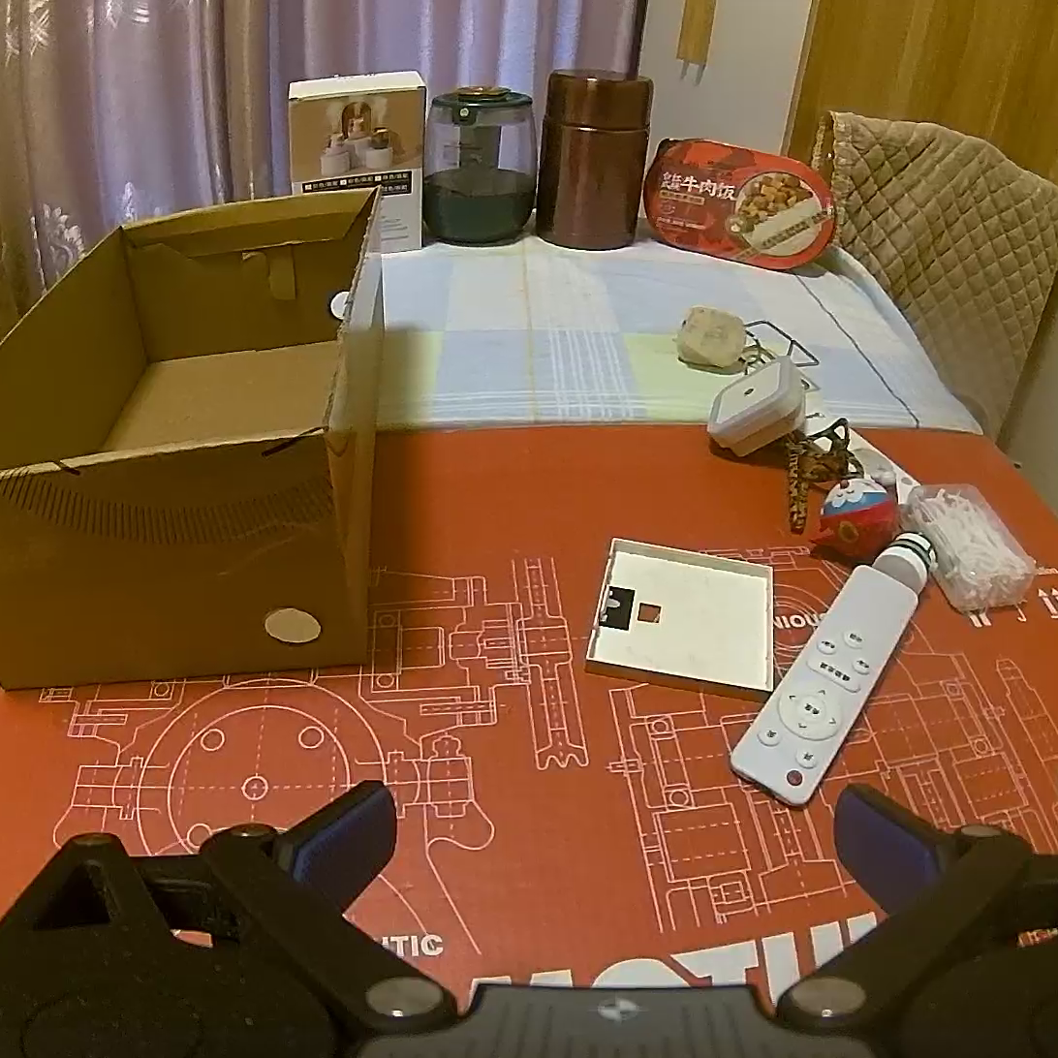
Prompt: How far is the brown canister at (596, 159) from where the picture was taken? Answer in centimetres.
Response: 62.8 centimetres

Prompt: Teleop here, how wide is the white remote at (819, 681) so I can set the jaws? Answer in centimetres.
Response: 3.9 centimetres

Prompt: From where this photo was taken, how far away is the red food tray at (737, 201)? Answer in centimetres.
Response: 68.0 centimetres

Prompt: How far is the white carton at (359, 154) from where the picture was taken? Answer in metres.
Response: 0.556 metres

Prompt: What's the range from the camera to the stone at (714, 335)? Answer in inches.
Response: 20.7 inches

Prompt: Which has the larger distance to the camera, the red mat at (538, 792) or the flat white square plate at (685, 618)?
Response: the flat white square plate

